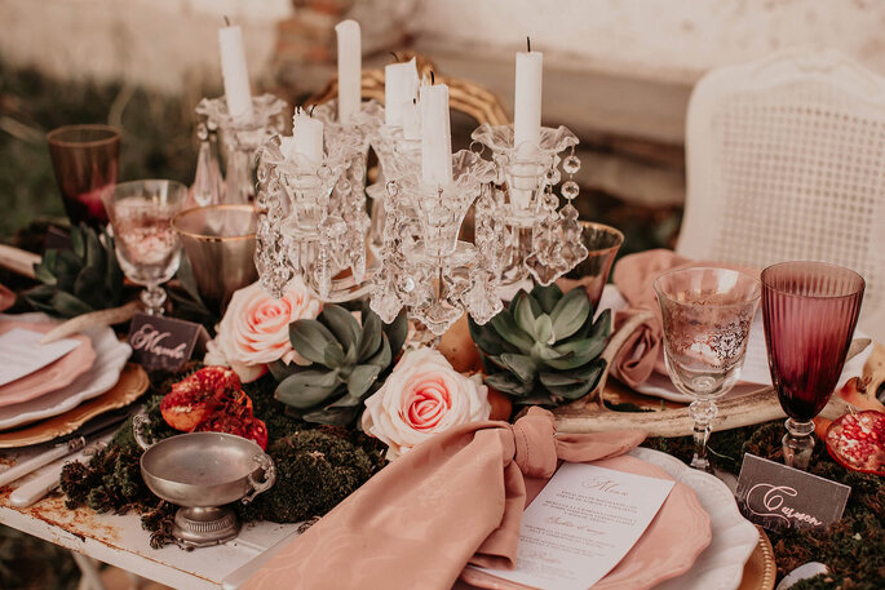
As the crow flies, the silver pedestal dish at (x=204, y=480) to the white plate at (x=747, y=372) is 0.52 m.
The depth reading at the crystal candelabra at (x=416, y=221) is 1.19 m.
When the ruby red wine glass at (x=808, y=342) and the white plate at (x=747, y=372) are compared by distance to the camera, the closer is the ruby red wine glass.
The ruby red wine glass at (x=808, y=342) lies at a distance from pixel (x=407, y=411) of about 0.33 m.
